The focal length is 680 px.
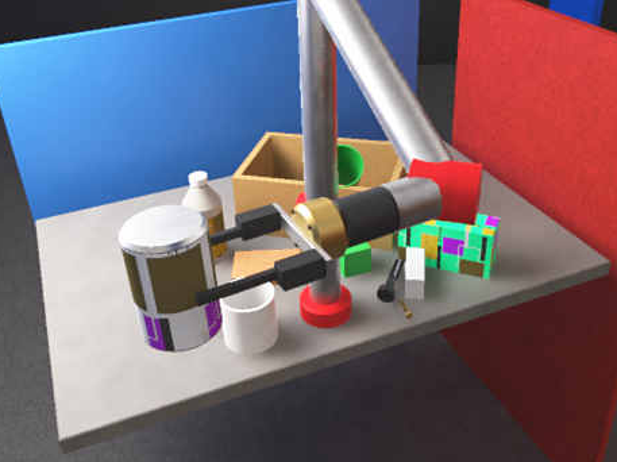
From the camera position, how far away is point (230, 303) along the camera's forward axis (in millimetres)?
1066

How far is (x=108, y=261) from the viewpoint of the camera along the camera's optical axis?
125.8cm

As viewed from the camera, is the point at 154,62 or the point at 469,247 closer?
the point at 469,247

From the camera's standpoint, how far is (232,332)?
1022 millimetres

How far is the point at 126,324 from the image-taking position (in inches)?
43.59

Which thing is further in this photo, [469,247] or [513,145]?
[513,145]

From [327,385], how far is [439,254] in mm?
845

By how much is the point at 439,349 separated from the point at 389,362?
15.7cm

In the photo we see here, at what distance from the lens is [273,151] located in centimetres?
142.0

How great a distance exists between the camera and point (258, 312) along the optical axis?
3.278 feet

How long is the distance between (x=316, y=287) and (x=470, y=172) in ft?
1.434

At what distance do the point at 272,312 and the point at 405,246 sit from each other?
0.977ft

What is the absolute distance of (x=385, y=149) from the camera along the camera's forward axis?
1344 millimetres

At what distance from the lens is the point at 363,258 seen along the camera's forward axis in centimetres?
117.4

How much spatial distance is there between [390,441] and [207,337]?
4.122ft

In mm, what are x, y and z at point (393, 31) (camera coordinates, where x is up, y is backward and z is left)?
(469, -1585, -200)

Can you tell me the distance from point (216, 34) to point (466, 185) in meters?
0.919

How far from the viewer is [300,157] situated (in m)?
1.409

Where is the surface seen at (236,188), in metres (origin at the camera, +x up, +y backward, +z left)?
(0.079, -1.264, 0.133)

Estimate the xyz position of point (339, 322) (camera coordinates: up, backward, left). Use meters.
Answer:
(-0.142, -1.073, -0.048)
